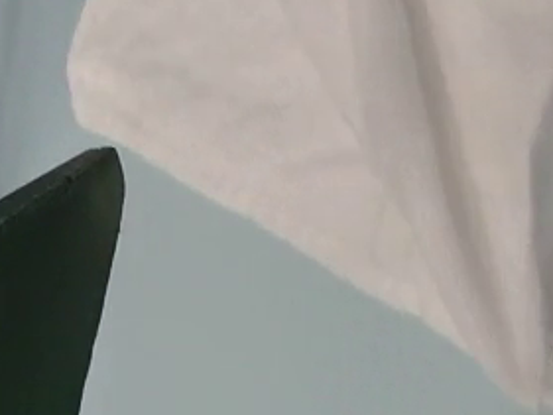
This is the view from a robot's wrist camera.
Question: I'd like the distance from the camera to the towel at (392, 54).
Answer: Around 13.0 in.

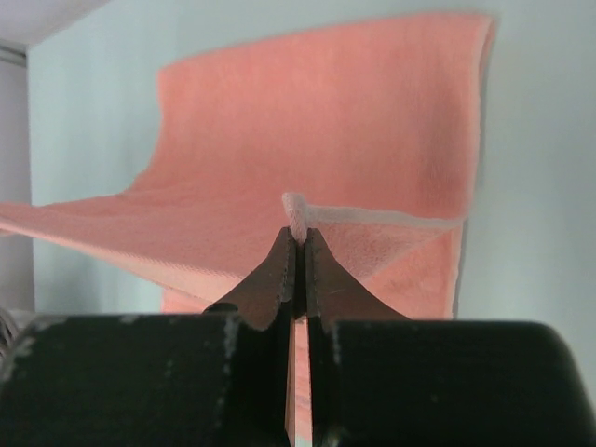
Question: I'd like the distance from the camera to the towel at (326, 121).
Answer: Around 12.5 in.

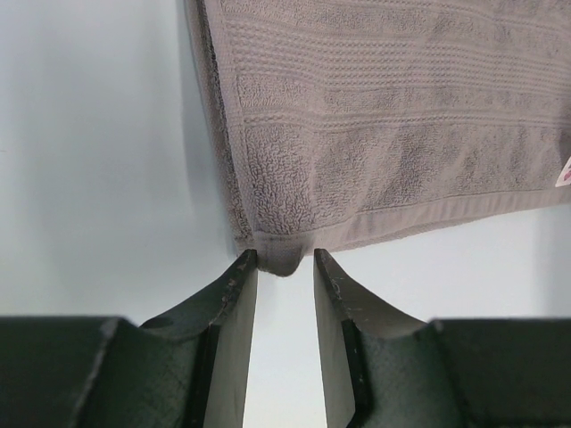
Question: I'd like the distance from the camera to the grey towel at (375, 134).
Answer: Around 7.8 in.

